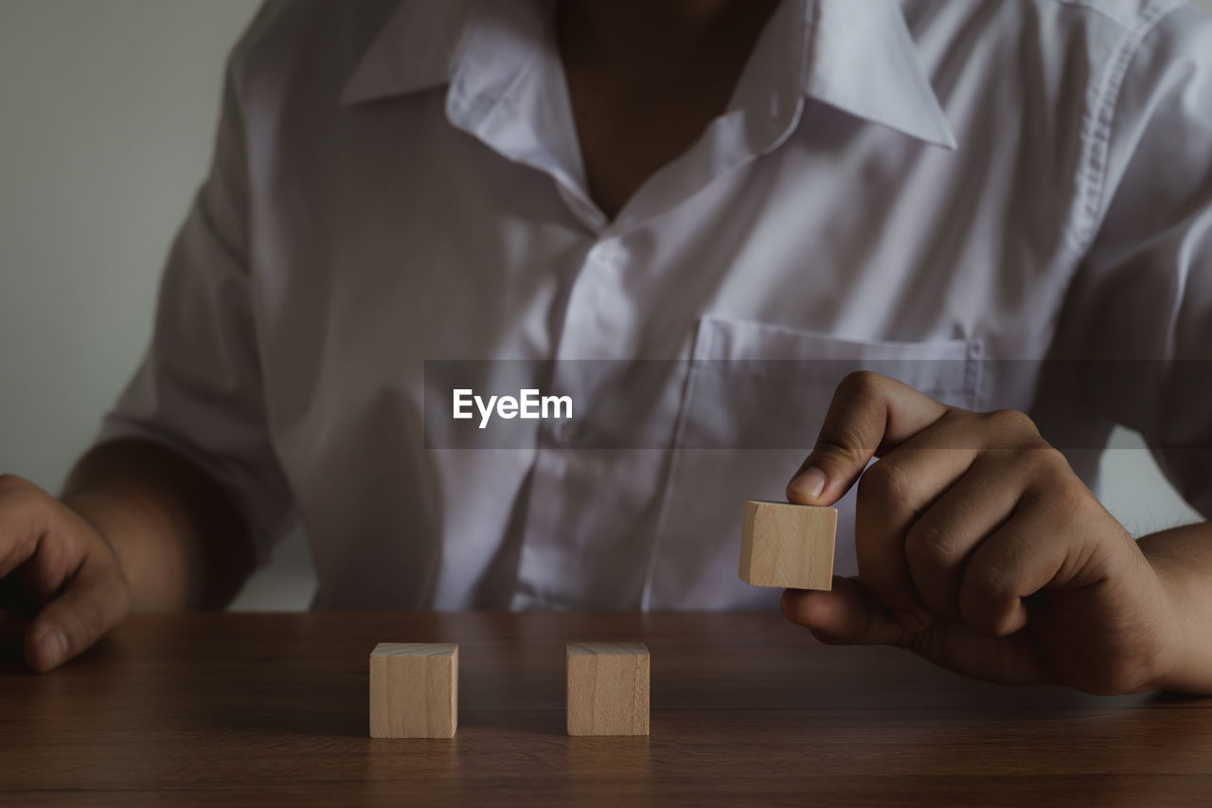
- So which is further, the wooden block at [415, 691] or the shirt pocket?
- the shirt pocket
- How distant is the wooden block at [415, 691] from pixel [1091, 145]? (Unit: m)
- approx. 0.339 meters
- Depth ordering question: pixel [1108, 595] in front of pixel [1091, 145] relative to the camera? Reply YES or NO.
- YES
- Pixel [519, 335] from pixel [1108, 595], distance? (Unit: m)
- approx. 0.268 meters
